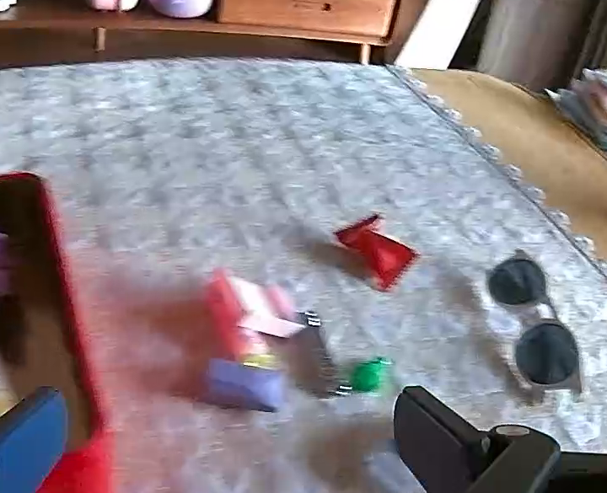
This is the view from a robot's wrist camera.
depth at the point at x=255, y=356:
321 mm
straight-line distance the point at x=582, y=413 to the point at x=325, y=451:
165 mm
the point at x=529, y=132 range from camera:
653 mm
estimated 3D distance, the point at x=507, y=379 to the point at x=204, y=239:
209 mm
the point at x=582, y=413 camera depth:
345 mm
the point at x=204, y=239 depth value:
405 mm
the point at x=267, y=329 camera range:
339 mm
